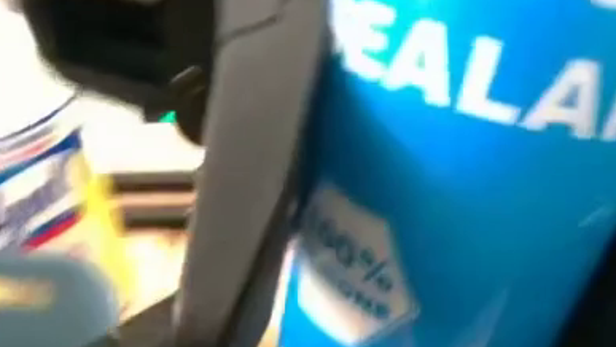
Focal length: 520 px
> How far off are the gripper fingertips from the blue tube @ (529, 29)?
Right now, the blue tube @ (529, 29) is 2.8 inches from the gripper tips.
